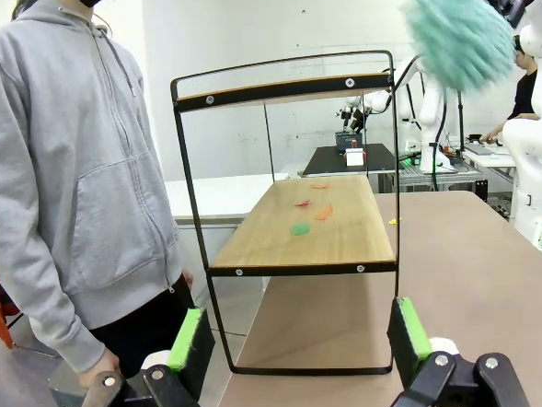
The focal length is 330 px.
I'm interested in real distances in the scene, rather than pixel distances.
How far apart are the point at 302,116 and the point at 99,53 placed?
9.901 feet

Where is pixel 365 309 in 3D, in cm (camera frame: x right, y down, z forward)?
(14.9, 16.6, 48.9)

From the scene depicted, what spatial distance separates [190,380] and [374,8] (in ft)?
11.786

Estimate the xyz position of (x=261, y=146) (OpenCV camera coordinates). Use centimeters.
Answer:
(-9.8, -59.9, 347.5)

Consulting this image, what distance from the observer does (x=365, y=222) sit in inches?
16.40

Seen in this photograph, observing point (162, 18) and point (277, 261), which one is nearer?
point (277, 261)

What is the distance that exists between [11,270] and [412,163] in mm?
2299

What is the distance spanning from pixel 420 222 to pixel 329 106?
2734 millimetres

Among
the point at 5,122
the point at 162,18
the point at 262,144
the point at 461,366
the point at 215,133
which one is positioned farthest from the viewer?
the point at 262,144

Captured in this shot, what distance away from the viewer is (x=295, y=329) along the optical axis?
0.470m

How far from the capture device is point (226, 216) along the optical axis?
3.283 ft

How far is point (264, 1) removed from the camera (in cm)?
300.6

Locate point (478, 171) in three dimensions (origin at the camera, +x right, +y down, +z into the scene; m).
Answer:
(1.300, -0.217, 1.811)

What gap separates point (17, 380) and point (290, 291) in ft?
6.018

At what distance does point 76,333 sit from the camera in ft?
1.265

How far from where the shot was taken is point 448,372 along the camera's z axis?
0.081 meters

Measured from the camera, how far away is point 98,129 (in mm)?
473

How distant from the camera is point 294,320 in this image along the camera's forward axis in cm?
48.9

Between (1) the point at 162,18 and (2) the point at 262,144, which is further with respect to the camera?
(2) the point at 262,144

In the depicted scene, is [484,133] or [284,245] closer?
[284,245]

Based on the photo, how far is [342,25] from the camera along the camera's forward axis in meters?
2.964

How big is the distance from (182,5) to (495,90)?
123.50 inches

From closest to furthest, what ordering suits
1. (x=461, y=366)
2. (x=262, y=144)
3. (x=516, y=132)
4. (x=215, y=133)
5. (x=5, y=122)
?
(x=461, y=366), (x=5, y=122), (x=516, y=132), (x=215, y=133), (x=262, y=144)
